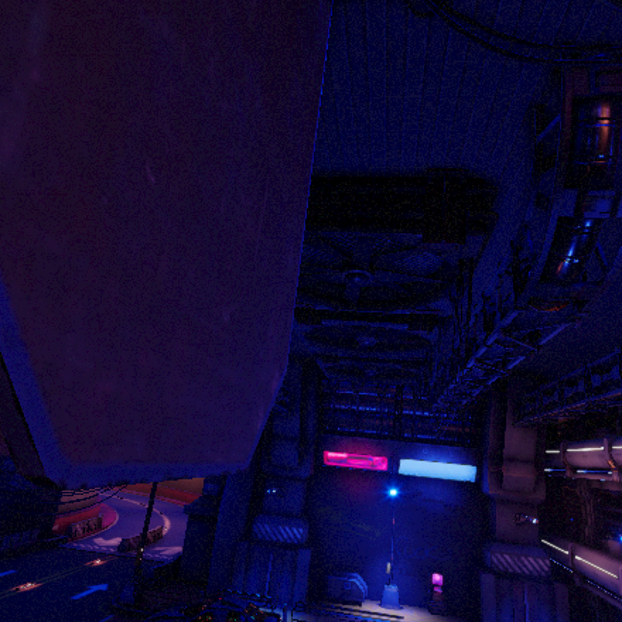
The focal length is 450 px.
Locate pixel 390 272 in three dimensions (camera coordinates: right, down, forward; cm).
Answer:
(190, -94, 1059)

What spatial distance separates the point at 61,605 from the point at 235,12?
2761 cm

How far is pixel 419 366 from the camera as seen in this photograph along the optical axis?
19.9 meters

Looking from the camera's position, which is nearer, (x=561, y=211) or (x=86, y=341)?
(x=86, y=341)

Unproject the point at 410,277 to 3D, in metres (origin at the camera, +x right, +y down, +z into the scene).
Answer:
(2.40, -0.81, 10.69)

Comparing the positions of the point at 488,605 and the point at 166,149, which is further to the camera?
the point at 488,605

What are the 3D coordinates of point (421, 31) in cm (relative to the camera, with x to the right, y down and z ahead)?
(143, -358, 558)

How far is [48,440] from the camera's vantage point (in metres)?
1.15

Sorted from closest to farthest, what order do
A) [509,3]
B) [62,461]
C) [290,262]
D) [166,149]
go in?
[62,461], [166,149], [290,262], [509,3]

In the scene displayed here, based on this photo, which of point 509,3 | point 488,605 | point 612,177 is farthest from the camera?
point 488,605

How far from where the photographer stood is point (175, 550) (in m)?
35.4

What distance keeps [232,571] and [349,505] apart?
7.73 m

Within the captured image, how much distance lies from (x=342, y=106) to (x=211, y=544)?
90.7ft

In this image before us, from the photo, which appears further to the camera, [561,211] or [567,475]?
[567,475]

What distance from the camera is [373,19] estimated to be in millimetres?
5494

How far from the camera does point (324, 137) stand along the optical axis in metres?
7.76

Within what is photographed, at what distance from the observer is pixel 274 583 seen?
2452cm

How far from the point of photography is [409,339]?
17.6m

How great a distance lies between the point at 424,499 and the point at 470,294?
2277 centimetres

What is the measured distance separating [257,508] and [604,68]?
28.1 meters

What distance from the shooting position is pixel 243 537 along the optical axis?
85.3 feet

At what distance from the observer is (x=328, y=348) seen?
18314 millimetres

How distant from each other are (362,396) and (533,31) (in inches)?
973
